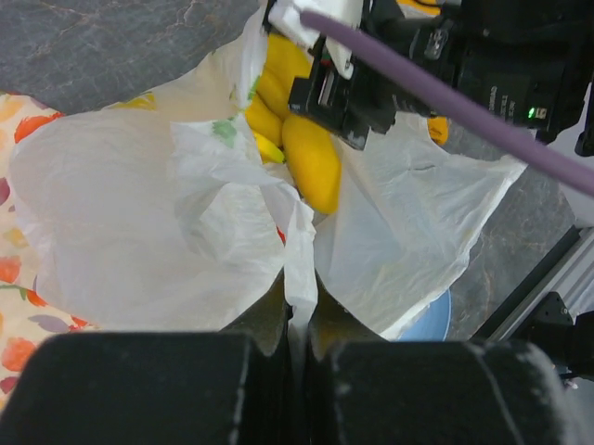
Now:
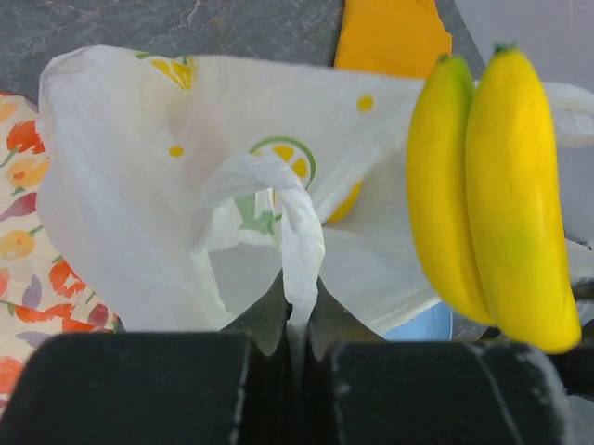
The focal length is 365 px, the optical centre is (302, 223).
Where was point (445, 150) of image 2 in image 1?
moved
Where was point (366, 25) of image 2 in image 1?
hidden
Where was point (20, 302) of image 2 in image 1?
[31, 287]
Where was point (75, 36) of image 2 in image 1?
[77, 38]
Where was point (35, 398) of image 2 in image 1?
on the gripper
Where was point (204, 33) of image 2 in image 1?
[200, 30]
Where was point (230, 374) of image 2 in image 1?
on the gripper
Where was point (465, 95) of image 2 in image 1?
moved
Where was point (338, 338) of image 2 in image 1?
on the gripper
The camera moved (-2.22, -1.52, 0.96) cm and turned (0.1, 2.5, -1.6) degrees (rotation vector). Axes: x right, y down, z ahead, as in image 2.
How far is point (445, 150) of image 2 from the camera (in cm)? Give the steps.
Match in image 1: it moved, so can't triangulate
Depth ≈ 16.2 cm
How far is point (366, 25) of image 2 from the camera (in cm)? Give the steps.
Match in image 1: hidden, so can't triangulate
Depth ≈ 53.0 cm
